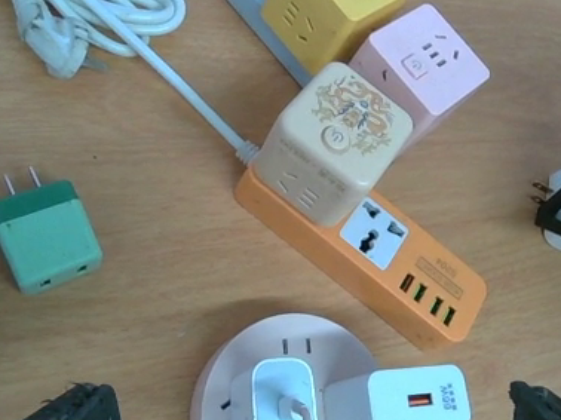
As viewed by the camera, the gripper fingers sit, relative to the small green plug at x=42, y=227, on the right.
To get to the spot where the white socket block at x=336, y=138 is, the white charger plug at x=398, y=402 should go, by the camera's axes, 26 millimeters left, 117 millimeters up and 24 millimeters forward.
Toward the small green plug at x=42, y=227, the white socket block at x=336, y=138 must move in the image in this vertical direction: down.
